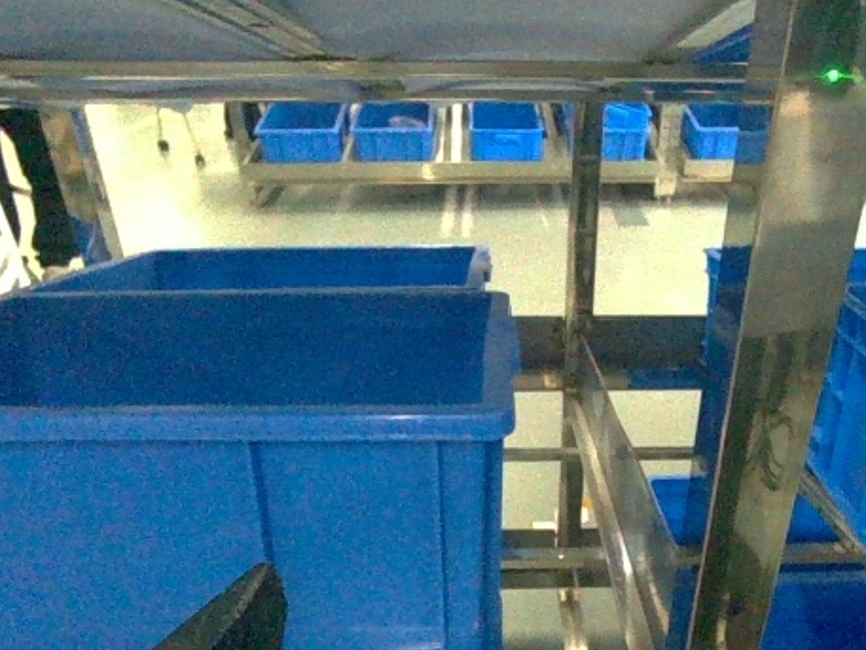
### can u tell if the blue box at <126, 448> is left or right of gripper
left

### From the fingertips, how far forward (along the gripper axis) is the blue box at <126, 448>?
26.3 cm

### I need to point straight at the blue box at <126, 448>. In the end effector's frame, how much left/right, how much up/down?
left: 22.6 cm, then down: 15.7 cm

